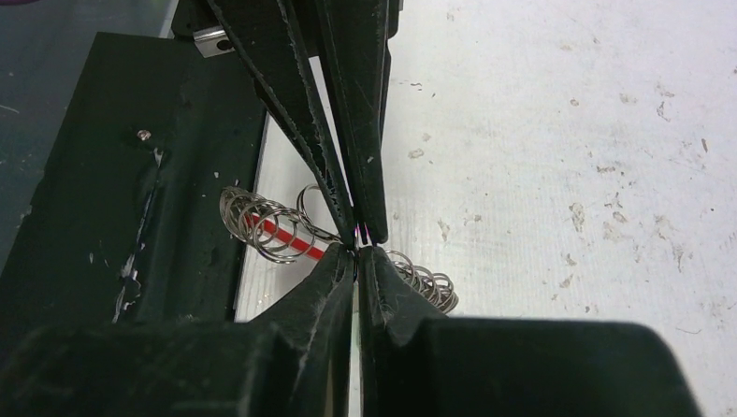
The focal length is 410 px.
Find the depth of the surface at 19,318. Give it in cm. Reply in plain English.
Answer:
The camera is 22.5 centimeters from the surface at 19,318.
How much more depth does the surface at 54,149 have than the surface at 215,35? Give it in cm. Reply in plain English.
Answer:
I'd say 11.7 centimeters.
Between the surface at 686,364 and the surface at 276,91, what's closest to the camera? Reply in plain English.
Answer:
the surface at 276,91
